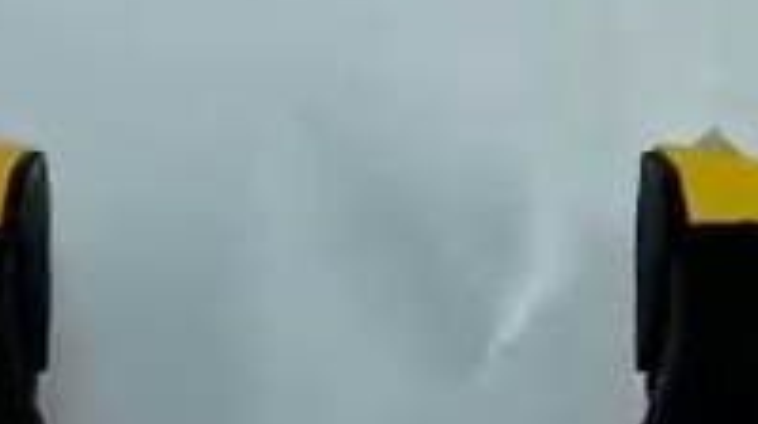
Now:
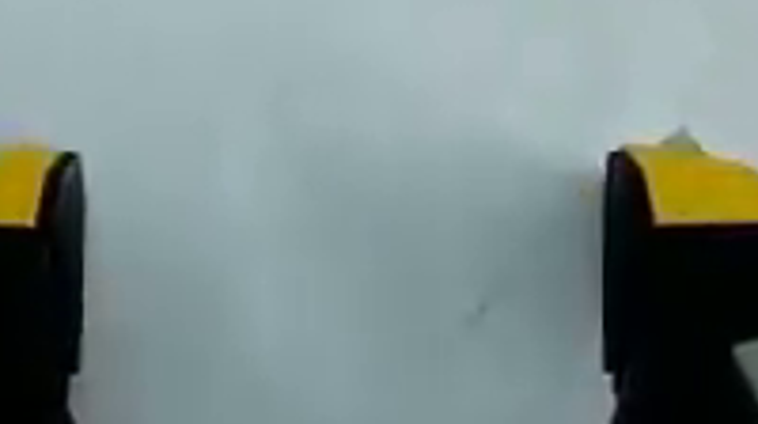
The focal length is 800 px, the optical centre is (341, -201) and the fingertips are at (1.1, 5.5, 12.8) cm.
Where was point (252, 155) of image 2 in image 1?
[281, 179]
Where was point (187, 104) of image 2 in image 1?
[228, 130]
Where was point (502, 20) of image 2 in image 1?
[533, 55]
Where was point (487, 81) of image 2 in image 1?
[517, 113]
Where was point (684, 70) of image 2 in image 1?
[701, 91]
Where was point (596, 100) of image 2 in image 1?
[612, 136]
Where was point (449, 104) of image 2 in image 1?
[481, 135]
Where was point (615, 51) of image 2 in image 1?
[630, 83]
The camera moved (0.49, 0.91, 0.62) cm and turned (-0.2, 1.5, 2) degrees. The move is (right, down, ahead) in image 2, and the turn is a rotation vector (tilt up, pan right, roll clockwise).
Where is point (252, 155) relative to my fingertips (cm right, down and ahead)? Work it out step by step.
Same point in image 1: (281, 179)
Lens distortion: too large to triangulate
Depth by eye ≈ 12.5 cm
Right of the camera ≈ -1.5 cm
Down from the camera ≈ 6.0 cm
From the fingertips = (right, down, depth) − fingertips = (-1.5, 6.0, 12.5) − (1.1, 5.5, 12.8) = (-2.6, 0.5, -0.3) cm
Between the fingers? maybe
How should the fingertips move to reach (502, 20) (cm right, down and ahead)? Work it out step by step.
Same point in image 1: (533, 55)
Lens distortion: too large to triangulate
Depth by eye ≈ 15.8 cm
Right of the camera ≈ 3.3 cm
Down from the camera ≈ 4.6 cm
From the fingertips = (right, down, depth) − fingertips = (3.3, 4.6, 15.8) − (1.1, 5.5, 12.8) = (2.2, -0.9, 3.0) cm
Between the fingers? no
